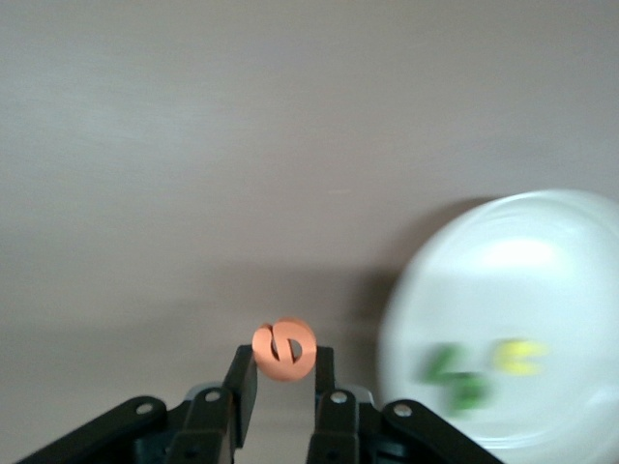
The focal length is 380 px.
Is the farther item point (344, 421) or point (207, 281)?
point (207, 281)

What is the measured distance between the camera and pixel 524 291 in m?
0.255

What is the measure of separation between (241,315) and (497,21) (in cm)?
25.6

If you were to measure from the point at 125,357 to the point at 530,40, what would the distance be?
1.099 ft

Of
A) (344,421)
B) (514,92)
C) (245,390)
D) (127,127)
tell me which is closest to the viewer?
(344,421)

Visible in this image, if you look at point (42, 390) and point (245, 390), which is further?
point (42, 390)

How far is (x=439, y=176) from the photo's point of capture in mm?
248

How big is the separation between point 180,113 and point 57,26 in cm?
8.2

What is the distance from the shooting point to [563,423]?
0.263 metres

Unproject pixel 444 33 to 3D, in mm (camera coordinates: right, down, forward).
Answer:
(86, -130, 241)

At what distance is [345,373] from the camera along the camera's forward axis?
24.8 centimetres

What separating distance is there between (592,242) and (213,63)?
272 millimetres

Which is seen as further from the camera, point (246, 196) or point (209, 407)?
point (246, 196)

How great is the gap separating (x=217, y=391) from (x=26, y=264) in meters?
0.172

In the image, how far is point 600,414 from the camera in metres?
0.260

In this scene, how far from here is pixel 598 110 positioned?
0.260 metres

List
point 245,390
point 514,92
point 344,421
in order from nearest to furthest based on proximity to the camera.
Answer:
point 344,421, point 245,390, point 514,92

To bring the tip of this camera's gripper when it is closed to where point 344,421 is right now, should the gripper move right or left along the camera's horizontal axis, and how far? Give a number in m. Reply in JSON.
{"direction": "right", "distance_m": 0.020}

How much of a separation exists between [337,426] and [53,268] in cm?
20.2

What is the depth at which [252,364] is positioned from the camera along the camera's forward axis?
0.488 feet

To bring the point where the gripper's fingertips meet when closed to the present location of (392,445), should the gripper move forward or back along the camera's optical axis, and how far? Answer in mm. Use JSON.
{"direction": "back", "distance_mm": 59}

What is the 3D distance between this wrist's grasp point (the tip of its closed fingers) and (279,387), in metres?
0.091

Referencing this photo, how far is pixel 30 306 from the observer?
0.723ft

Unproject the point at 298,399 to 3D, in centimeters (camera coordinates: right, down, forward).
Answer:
(-0.9, 11.0, 24.6)

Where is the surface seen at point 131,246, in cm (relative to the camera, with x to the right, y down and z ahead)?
(-11.0, 0.8, 22.6)

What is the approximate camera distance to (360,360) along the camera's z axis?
0.249 metres

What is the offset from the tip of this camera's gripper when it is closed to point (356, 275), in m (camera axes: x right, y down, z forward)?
(0.040, -0.032, 0.081)
